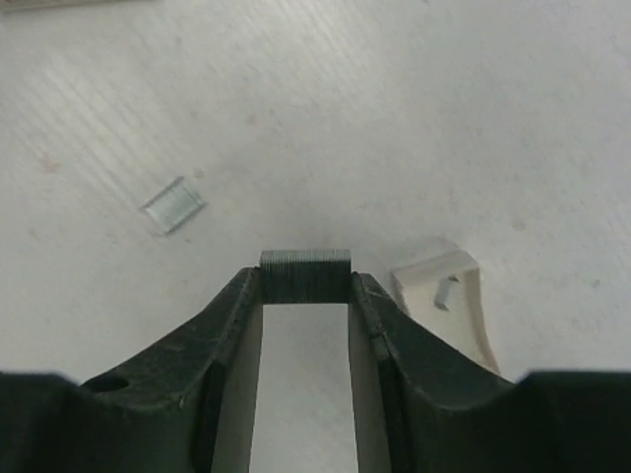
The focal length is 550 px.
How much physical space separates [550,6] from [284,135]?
0.10 meters

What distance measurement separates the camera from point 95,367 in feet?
0.69

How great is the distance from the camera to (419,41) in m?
0.19

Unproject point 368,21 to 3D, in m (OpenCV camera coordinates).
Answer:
(0.018, -0.074, 0.187)

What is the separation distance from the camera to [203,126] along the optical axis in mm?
191

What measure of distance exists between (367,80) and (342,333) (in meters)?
0.10

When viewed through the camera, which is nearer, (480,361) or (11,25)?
(11,25)

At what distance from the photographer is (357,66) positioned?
19.1 centimetres

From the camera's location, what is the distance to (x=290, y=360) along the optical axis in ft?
0.71

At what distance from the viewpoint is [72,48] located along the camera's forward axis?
0.591 feet

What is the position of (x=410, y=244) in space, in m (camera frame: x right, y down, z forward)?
(0.036, 0.003, 0.210)

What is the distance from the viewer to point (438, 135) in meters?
0.20

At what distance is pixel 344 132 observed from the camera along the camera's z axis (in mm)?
197

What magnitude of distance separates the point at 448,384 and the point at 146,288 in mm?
153

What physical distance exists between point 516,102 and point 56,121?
0.536 feet

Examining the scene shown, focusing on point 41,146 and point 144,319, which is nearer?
point 41,146

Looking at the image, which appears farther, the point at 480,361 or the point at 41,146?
the point at 480,361
